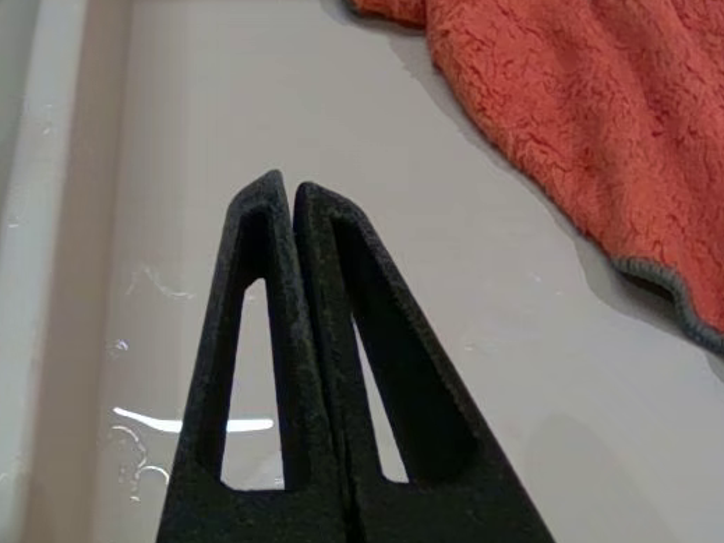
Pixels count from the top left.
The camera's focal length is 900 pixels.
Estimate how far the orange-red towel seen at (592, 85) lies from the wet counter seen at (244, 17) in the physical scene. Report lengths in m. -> 0.126
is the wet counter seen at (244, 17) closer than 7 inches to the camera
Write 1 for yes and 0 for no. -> 0
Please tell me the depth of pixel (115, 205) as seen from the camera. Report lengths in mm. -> 282
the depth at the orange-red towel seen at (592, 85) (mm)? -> 308
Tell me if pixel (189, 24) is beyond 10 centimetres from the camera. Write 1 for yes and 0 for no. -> 1
